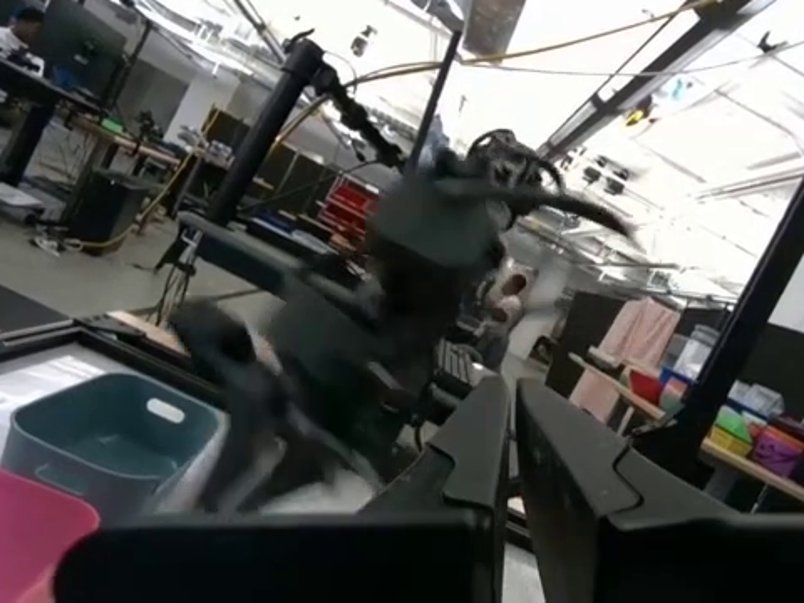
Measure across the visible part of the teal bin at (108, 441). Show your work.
True span ≈ 12.3 cm
Edges: (37, 400), (180, 478)
Span in the image = sqrt((180 - 37)^2 + (478 - 400)^2) = 163 px
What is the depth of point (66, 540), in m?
0.287
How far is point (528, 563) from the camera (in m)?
0.652
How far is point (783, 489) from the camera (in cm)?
211.1
